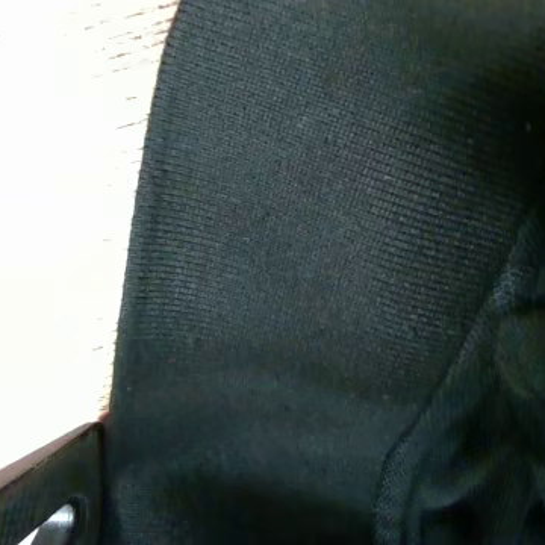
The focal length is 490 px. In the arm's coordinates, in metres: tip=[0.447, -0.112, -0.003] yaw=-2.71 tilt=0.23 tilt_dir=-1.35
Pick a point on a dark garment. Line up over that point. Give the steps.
Dark garment: pixel (474, 295)
Spot straight below the gripper: (341, 447)
Gap right in the picture ≈ 0.024 m
Gap up in the picture ≈ 0.031 m
Picture right, in the arm's axes = (cos(yaw), sin(yaw)) = (cos(-2.71), sin(-2.71)) = (-0.908, -0.418)
Picture up, in the arm's axes = (-sin(yaw), cos(yaw)) = (0.418, -0.908)
Move = gap right × picture right + gap up × picture up = 0.024 × (-0.908, -0.418) + 0.031 × (0.418, -0.908) = (-0.009, -0.038) m
New position = tip + move = (0.447, -0.112) + (-0.009, -0.038) = (0.438, -0.150) m
Distance to move = √((-0.009)² + (-0.038)²) = 0.039 m
Already lined up (within 0.02 m)? 0.039 ≥ 0.02, so no
